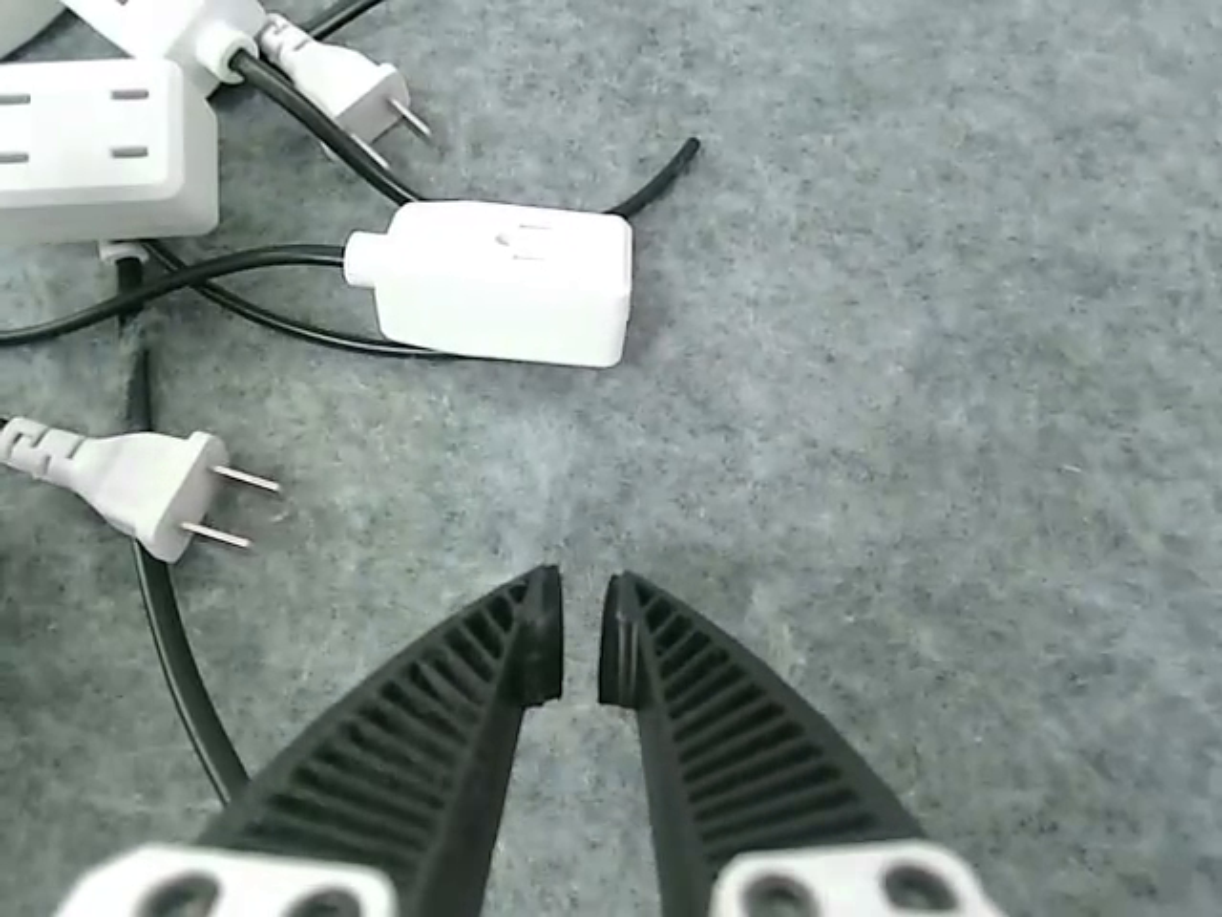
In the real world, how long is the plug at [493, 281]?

roughly 5.8 cm

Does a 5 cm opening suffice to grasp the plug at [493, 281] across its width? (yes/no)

yes

